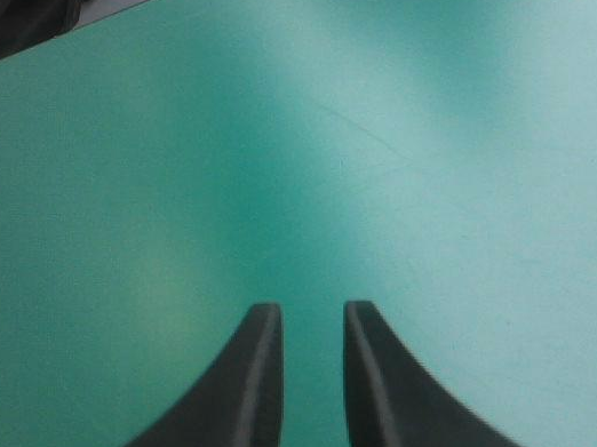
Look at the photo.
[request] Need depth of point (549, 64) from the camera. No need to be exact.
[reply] Point (549, 64) has a depth from the camera of 0.42m.
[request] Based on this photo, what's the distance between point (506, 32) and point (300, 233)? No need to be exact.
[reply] The 3D distance between point (506, 32) and point (300, 233) comes to 0.23m.
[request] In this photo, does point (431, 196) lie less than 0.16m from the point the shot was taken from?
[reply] no
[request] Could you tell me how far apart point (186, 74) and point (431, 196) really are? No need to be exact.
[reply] Taking depth into account, point (186, 74) and point (431, 196) are 0.27m apart.
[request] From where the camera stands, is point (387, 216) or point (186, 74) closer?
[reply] Of point (387, 216) and point (186, 74), the camera is closer to point (387, 216).
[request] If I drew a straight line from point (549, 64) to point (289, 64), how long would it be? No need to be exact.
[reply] Going straight from point (549, 64) to point (289, 64) covers 0.21m.
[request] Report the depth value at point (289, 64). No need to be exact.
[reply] Point (289, 64) sits 0.50m from the camera.
